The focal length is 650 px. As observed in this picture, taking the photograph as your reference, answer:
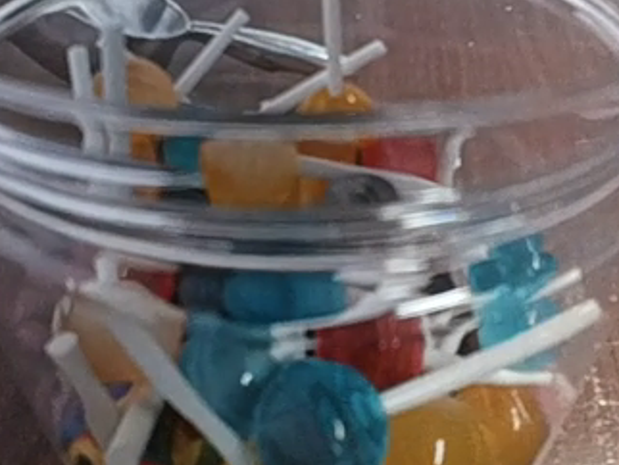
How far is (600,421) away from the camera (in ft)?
0.43

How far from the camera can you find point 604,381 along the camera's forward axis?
0.14 meters

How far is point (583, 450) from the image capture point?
12.4 cm

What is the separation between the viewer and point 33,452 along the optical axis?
0.12 m

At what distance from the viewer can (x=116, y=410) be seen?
0.234 feet
